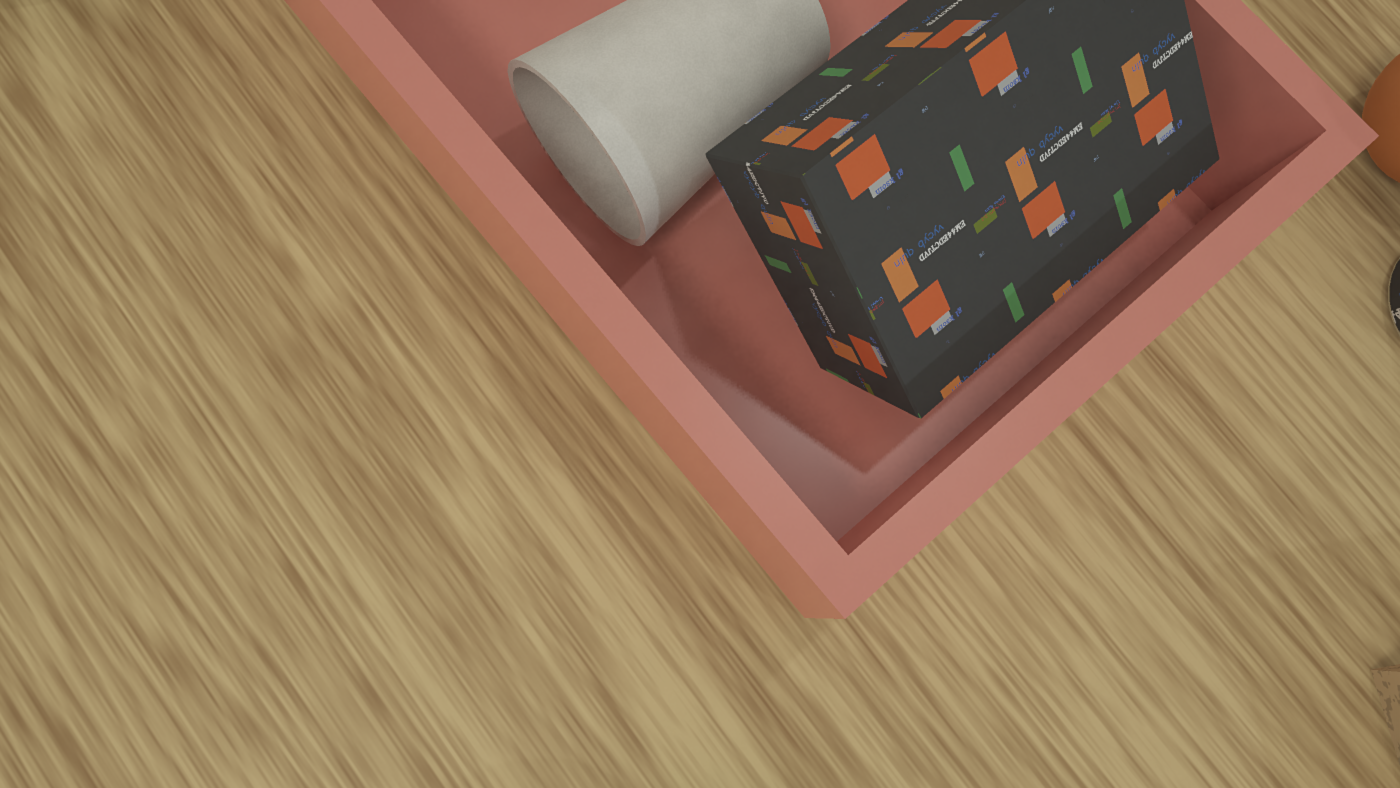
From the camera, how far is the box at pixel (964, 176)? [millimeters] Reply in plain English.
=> It's roughly 319 mm from the lens.
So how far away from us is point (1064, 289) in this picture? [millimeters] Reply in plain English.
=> Close to 356 mm.
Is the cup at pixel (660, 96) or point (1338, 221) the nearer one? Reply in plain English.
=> The cup at pixel (660, 96), I think.
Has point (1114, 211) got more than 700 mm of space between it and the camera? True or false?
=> false
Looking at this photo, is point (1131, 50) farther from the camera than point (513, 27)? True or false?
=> false
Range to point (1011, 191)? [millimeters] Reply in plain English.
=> 330 mm, roughly.
